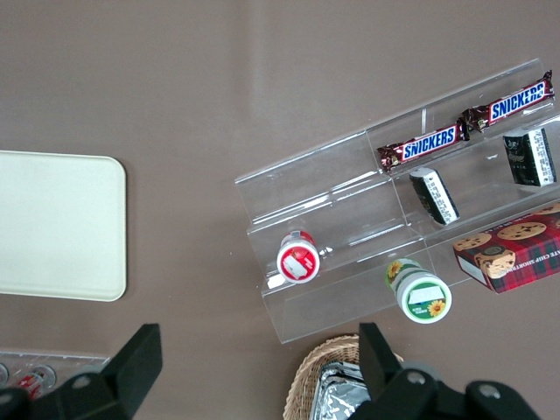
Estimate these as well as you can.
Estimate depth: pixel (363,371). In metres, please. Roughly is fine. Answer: approx. 0.13 metres
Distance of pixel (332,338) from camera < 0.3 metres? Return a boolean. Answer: false
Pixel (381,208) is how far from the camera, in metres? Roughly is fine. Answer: approx. 0.58 metres
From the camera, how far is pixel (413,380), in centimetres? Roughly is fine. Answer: approx. 10 centimetres
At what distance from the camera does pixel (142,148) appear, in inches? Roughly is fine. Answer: approx. 23 inches
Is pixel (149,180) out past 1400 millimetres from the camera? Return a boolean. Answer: false
